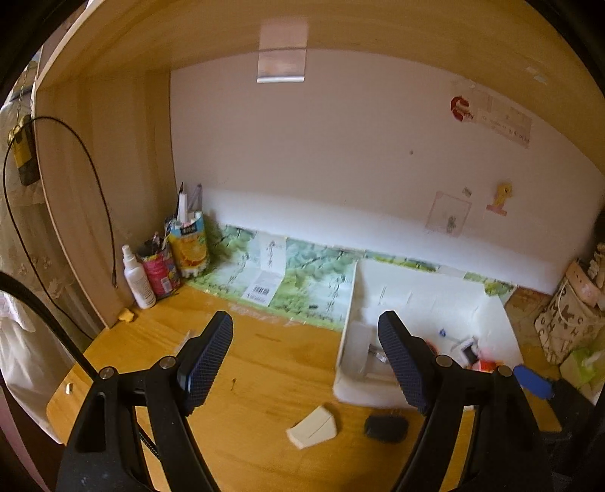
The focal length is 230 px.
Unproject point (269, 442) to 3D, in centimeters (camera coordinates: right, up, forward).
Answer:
(-4.2, -23.9, 22.0)

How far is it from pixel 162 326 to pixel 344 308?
342 millimetres

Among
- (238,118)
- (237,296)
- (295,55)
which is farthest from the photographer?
(237,296)

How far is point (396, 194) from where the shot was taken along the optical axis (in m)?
0.347

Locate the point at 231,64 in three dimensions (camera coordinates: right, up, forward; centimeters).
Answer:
(-12.2, 32.4, 29.0)

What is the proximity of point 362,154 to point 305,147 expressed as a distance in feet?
0.297

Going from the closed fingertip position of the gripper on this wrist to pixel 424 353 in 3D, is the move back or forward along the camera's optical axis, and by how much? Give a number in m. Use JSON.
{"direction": "back", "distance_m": 0.055}

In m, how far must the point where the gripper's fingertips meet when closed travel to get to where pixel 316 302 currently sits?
0.313

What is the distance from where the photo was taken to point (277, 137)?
1.147 feet

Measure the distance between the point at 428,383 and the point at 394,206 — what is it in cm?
33.7

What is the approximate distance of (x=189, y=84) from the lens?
32.2 centimetres

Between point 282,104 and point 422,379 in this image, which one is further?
point 282,104

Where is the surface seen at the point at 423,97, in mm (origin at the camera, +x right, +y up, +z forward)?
(177, 229, 251)

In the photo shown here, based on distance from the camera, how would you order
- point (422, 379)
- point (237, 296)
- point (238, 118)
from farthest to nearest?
1. point (237, 296)
2. point (238, 118)
3. point (422, 379)

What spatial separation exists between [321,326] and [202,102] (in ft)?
1.531

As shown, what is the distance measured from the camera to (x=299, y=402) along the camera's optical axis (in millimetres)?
273

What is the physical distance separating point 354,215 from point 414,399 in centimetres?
34.5

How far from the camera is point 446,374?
0.203 feet

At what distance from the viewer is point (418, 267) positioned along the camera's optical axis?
39.9 centimetres

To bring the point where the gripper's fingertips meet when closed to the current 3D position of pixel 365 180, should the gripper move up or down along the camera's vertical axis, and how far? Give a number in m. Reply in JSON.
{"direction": "up", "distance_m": 0.151}

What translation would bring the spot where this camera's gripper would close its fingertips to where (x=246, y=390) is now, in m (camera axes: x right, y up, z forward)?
(-0.079, -0.160, 0.150)

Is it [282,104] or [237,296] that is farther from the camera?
[237,296]

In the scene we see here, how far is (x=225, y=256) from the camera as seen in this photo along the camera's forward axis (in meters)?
0.518

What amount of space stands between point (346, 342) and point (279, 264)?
0.790 feet

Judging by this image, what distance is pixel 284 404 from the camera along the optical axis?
0.881 feet

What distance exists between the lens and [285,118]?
1.081 ft

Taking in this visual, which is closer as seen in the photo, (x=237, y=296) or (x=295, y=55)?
(x=295, y=55)
